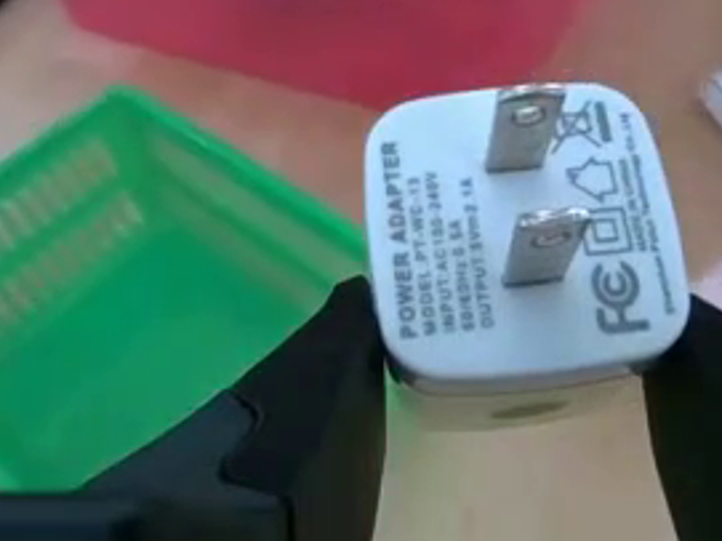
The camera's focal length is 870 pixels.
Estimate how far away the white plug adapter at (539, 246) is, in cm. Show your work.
True size ≈ 3.1 cm
Edge pixels: (373, 279), (674, 221)
Size in the image = sqrt((674 - 373)^2 + (279 - 221)^2) = 307 px
Distance = focal length * true size / size in the image = 870 * 3.1 / 307 = 8.8 cm
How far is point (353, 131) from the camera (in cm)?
36.3
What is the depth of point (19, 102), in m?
0.391
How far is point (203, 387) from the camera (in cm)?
28.0
